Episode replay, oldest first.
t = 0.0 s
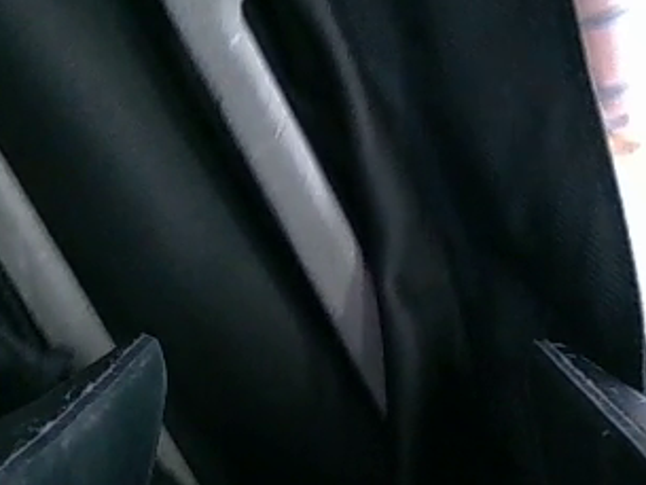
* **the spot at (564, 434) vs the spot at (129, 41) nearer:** the spot at (564, 434)
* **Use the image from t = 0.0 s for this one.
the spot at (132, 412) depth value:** 0.125 m
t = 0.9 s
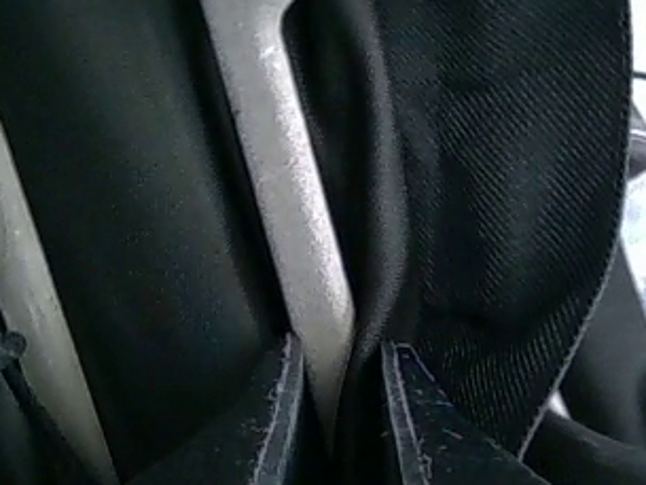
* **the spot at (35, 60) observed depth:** 0.148 m
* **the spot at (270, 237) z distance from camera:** 0.141 m
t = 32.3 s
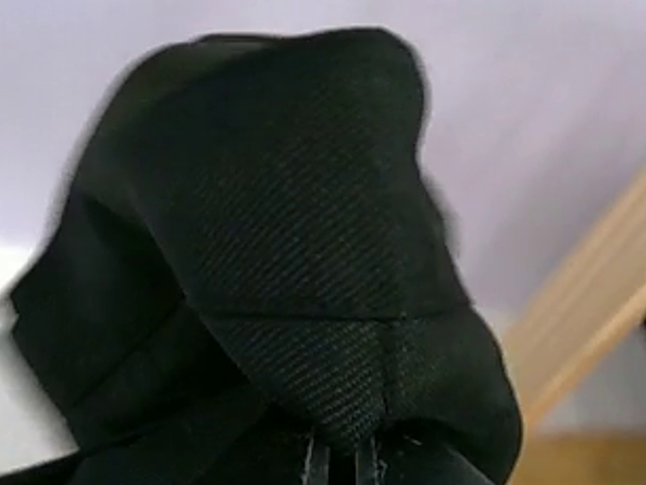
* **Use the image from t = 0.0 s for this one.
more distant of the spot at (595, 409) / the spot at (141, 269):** the spot at (141, 269)
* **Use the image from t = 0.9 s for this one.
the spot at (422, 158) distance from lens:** 0.143 m
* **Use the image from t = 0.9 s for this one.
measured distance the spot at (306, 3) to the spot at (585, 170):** 0.056 m
